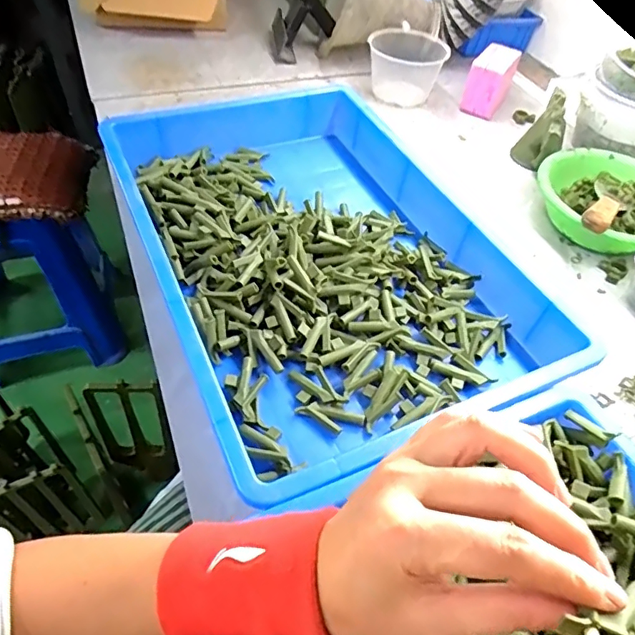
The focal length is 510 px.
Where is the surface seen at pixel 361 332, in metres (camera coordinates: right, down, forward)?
(0.048, 0.017, 0.554)

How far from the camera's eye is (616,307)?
25.13 inches

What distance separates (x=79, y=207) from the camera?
1069 mm

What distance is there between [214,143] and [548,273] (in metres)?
0.497

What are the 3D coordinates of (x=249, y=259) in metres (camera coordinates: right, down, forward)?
(-0.077, -0.066, 0.578)

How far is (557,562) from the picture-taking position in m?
0.191

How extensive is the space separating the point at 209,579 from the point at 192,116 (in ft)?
2.099

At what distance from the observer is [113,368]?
4.488 ft

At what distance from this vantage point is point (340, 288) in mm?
560

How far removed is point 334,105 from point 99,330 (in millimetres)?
1067

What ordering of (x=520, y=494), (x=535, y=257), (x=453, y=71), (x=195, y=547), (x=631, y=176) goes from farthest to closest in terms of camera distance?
(x=453, y=71)
(x=631, y=176)
(x=535, y=257)
(x=195, y=547)
(x=520, y=494)

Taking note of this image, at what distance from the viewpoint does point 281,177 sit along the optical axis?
29.02 inches

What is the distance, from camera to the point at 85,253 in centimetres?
134.5

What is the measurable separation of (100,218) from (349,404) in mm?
1031

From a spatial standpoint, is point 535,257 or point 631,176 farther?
point 631,176

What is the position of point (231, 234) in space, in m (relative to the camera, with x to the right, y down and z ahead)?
(-0.106, -0.102, 0.628)

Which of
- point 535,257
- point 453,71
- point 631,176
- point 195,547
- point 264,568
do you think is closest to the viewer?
point 264,568

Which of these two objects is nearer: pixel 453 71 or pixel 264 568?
pixel 264 568

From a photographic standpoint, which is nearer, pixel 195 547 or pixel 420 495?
pixel 420 495

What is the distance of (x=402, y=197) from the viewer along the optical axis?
2.374 ft

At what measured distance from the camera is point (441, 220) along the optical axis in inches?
26.15

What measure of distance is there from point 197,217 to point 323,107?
31.3 cm

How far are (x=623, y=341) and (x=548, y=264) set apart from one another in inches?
5.12
